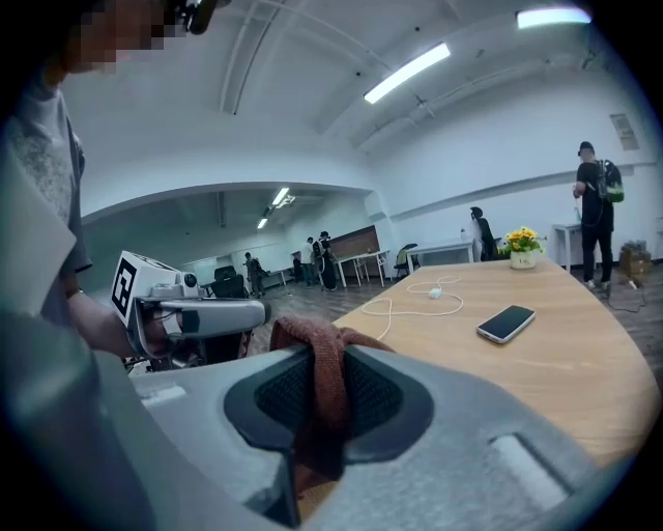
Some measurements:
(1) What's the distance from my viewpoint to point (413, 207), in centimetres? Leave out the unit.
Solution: 279.7
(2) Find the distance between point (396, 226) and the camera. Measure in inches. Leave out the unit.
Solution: 129.3
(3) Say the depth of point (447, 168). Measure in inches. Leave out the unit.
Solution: 83.6
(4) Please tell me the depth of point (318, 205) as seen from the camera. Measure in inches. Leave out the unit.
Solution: 188.8
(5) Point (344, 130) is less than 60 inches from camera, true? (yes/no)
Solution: No.
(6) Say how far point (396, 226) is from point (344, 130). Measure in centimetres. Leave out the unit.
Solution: 226.1
